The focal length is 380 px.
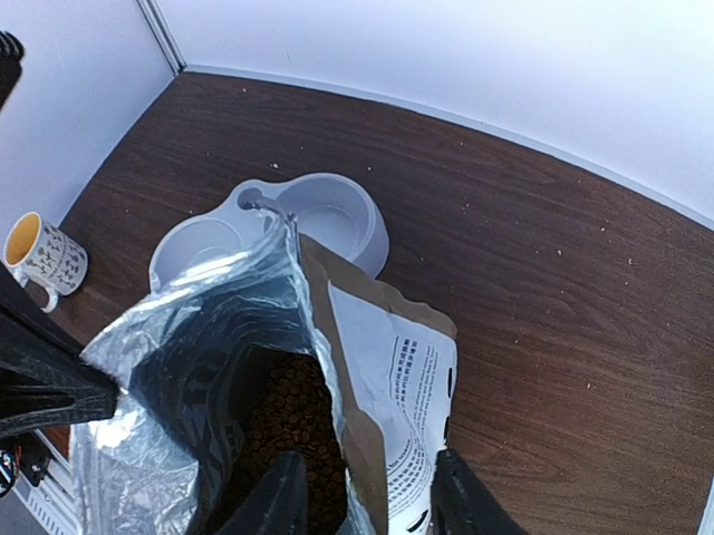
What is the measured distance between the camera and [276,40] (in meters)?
0.568

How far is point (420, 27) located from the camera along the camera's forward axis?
0.452 metres

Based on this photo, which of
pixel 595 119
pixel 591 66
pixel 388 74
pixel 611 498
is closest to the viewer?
pixel 611 498

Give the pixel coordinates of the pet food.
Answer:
(292, 419)

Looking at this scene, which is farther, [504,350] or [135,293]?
[135,293]

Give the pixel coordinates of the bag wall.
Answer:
[395,368]

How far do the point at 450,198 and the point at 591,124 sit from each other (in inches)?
9.84

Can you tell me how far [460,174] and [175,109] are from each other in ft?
1.745

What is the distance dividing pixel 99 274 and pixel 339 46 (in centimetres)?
51.6

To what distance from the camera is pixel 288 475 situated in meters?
0.081

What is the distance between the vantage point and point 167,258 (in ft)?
1.432

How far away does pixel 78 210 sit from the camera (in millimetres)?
540

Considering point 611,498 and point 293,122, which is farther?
point 293,122

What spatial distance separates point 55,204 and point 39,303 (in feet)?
0.625

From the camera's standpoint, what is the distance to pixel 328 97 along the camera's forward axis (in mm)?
588

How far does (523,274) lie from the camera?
43.5 centimetres

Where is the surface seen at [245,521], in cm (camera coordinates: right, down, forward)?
(-2.3, 4.9, 5.9)

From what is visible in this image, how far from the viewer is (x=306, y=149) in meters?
0.541

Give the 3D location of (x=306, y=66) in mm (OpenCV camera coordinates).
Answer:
(-100, -352, 603)
